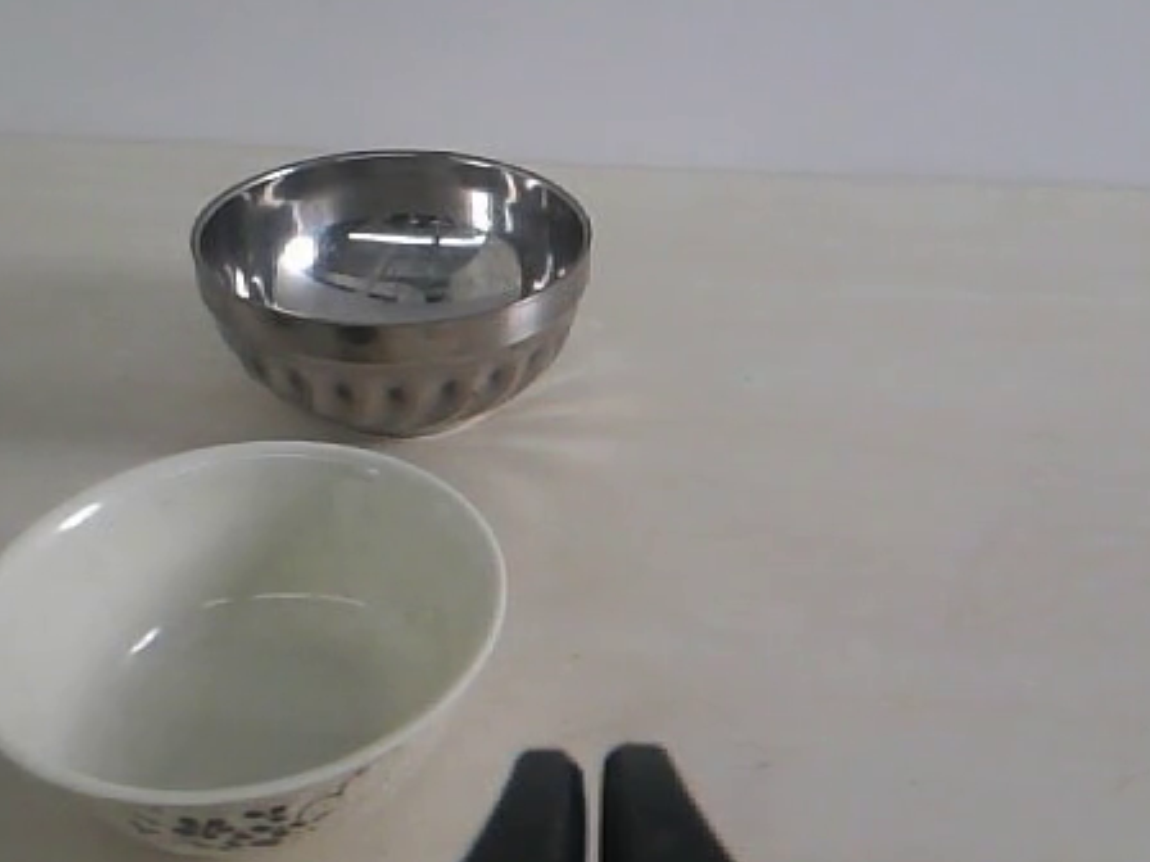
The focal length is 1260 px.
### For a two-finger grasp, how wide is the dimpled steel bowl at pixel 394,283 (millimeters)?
128 millimeters

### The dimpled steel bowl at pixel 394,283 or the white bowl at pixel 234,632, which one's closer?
the white bowl

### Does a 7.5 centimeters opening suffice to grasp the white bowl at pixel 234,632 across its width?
no

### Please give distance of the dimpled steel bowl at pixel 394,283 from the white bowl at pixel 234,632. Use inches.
6.5 inches

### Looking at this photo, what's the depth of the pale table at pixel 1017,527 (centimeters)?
43.1 centimeters

